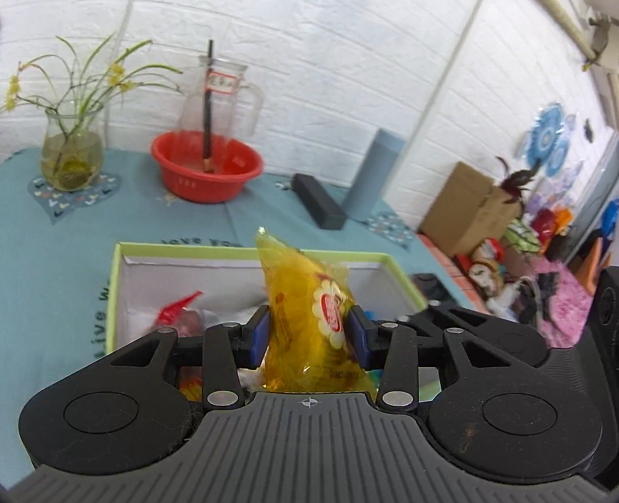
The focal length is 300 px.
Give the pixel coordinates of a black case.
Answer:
(319, 201)

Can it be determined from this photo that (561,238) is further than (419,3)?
Yes

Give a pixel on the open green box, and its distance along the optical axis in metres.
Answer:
(120, 255), 0.195 metres

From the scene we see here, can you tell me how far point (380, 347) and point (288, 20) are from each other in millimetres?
541

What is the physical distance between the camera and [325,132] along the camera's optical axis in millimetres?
594

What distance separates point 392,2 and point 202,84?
0.413 meters

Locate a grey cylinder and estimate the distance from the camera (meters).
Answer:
(371, 175), 0.537 meters

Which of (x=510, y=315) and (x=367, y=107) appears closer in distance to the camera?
(x=367, y=107)

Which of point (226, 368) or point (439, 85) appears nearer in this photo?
point (226, 368)

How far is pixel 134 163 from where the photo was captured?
0.444m

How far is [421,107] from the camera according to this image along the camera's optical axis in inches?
24.44

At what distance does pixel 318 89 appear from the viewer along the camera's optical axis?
1.711 feet

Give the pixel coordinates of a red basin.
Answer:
(206,167)

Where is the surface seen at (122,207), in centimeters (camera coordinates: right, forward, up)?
(-26.4, 35.5, 5.9)

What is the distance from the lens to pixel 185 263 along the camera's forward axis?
233mm

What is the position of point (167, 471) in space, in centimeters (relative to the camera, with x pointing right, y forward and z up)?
(-2.6, 3.9, -4.0)

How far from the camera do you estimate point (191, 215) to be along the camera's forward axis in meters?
0.404

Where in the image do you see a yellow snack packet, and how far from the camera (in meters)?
[307, 307], 0.133 meters

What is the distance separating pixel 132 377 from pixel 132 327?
0.214 m

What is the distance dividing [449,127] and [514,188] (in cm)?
27.6

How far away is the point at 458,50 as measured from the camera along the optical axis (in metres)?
0.523

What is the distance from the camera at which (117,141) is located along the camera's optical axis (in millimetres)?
445
